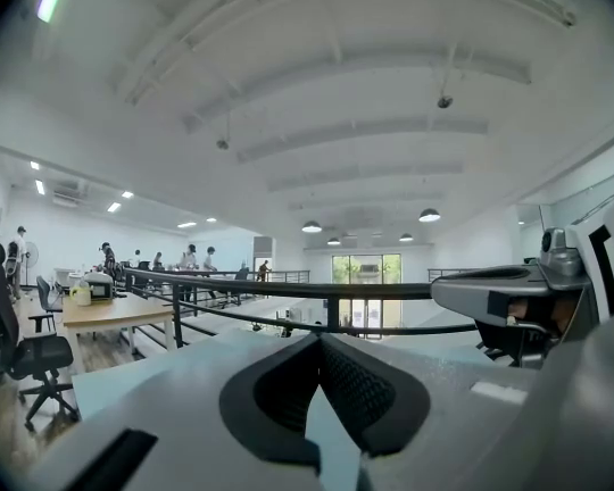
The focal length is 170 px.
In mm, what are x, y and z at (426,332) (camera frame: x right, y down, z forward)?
(580, 430, 673)

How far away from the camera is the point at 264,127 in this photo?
307.9 centimetres

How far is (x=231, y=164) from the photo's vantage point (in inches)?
154.47

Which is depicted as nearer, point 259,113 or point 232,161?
point 259,113

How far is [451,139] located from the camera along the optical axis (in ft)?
8.576

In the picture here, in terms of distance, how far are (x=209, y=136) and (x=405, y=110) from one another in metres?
3.860

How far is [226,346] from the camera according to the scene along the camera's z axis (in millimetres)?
711

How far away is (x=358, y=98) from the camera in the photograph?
2299 mm

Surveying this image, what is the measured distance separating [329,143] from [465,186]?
4.249 meters

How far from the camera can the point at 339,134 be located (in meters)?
3.164

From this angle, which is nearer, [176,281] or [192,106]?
[176,281]

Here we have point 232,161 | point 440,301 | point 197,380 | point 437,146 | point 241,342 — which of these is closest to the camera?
point 440,301

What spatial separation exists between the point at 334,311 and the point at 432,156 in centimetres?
454.6

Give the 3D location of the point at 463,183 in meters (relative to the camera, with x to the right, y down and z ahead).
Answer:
(4.532, -1.847, 3.734)

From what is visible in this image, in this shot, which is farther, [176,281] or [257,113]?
[257,113]

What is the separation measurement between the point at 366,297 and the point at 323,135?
3576mm

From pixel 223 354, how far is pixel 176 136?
383.5 cm

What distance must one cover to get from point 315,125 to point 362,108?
3.173 feet

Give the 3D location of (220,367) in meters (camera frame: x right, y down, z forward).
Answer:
(-0.327, 0.448, 0.524)

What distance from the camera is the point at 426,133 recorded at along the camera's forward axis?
2.664 m

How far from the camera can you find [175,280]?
133.6 cm

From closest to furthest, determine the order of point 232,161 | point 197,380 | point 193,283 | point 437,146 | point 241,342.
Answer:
point 197,380, point 241,342, point 193,283, point 437,146, point 232,161

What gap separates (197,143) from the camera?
2992 millimetres
